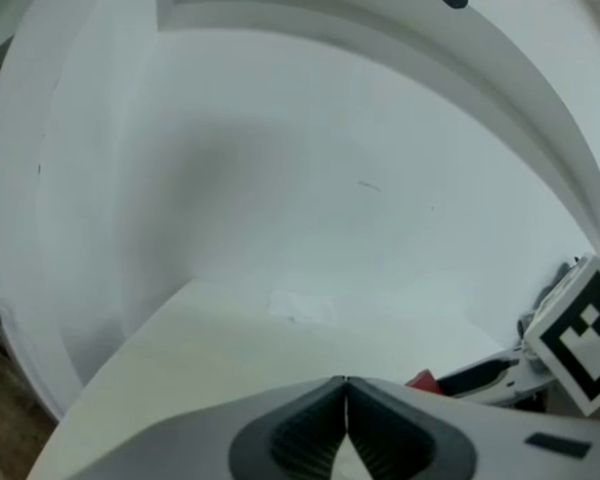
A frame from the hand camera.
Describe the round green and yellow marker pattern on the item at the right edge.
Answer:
The pattern is black and white and blocky, not round or green and yellow.
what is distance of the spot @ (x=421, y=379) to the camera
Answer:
144 mm
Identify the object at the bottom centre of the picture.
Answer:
A pair of dark gripper fingers.
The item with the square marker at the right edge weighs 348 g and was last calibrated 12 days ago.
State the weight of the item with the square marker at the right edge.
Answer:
It weighs 348 g.
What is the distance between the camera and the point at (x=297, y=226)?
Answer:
431 mm
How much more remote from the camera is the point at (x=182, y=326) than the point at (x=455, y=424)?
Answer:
254 mm
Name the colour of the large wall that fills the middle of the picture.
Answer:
The wall is white.
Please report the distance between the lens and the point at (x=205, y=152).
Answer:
405 mm
